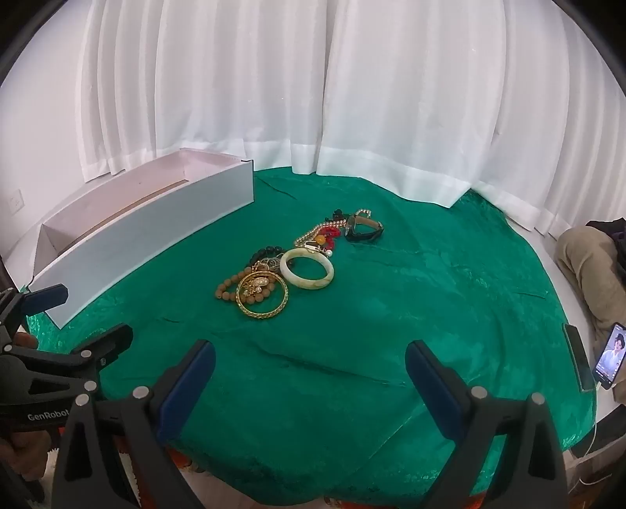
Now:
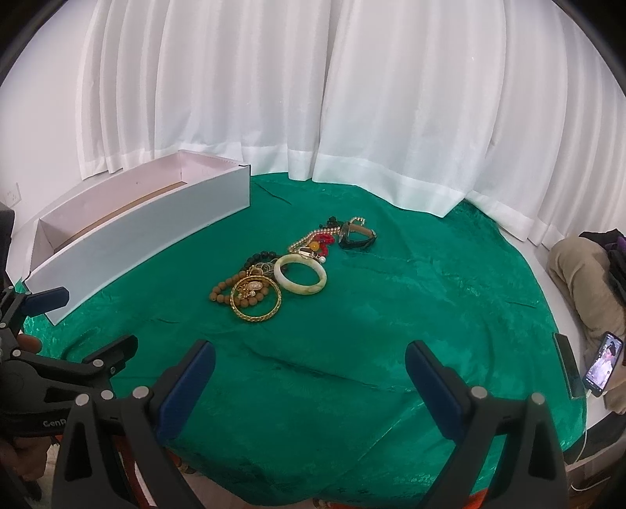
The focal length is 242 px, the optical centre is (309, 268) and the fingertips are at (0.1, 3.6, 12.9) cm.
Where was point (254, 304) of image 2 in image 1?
[260, 300]
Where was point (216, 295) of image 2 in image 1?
[221, 293]
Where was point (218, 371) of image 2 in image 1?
[222, 370]
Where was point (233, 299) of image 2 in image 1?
[239, 296]
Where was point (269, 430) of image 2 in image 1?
[278, 428]
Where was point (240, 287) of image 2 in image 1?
[246, 283]
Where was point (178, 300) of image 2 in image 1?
[183, 299]
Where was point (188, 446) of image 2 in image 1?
[195, 445]
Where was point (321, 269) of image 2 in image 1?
[328, 262]
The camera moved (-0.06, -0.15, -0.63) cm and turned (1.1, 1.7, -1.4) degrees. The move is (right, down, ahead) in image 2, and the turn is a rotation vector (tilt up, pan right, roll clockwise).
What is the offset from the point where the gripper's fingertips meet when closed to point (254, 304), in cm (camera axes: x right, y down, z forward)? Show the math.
Match in image 1: (260, 300)
Lens distortion: small
Without the rotation = (260, 300) rotated by (-1.1, -1.7, 1.4) degrees = (252, 304)
Shift in x = 252 - 254 = -2 px, too small to triangulate
Depth ~ 31.0 cm
Right of the camera ~ -7.3 cm
Down from the camera ~ 4.7 cm
Offset = (right, down, depth) - fingertips = (-7.3, 4.7, 31.0) - (0.1, 3.6, 12.9) = (-7.4, 1.1, 18.1) cm
Would closing now pinch that exact spot? no
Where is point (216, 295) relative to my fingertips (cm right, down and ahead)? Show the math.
Match in image 1: (221, 293)
Lens distortion: small
Without the rotation = (221, 293) rotated by (-1.1, -1.7, 1.4) degrees = (212, 296)
Shift in x = 212 - 216 = -4 px, too small to triangulate
Depth ~ 30.6 cm
Right of the camera ~ -12.6 cm
Down from the camera ~ 3.7 cm
Offset = (right, down, depth) - fingertips = (-12.6, 3.7, 30.6) - (0.1, 3.6, 12.9) = (-12.7, 0.1, 17.7) cm
Would closing now pinch that exact spot? no
